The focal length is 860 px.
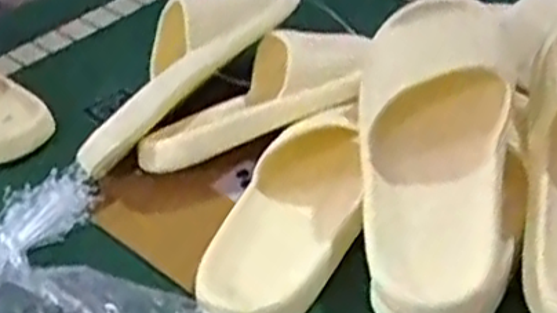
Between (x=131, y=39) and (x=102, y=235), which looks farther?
(x=131, y=39)

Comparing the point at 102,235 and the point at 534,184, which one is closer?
the point at 534,184

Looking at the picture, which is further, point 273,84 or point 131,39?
point 131,39

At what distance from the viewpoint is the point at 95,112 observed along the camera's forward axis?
777 mm

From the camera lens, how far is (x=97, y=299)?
0.558 meters

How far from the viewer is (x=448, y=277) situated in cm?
51.3

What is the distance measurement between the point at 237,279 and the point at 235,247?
0.085 feet

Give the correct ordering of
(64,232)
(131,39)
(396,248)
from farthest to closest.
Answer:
(131,39)
(64,232)
(396,248)

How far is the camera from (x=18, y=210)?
666 millimetres

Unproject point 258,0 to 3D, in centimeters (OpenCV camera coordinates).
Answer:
(-1.7, -13.2, 72.3)

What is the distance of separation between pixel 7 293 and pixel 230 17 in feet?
0.916

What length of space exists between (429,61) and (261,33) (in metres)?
0.144

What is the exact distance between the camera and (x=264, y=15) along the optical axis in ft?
2.336

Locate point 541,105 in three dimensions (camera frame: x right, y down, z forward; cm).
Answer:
(19.0, -3.7, 61.8)

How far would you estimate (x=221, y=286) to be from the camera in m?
0.569

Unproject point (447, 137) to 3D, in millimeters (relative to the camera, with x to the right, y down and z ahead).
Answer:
(109, -12, 555)

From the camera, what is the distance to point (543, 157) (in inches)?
21.97

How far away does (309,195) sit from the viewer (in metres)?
0.649

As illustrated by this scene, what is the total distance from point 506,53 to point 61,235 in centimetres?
36.8

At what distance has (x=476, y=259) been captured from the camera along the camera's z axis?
52.0 centimetres

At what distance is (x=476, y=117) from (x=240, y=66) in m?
0.288

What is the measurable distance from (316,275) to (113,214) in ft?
0.589

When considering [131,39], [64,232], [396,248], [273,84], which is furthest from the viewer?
[131,39]
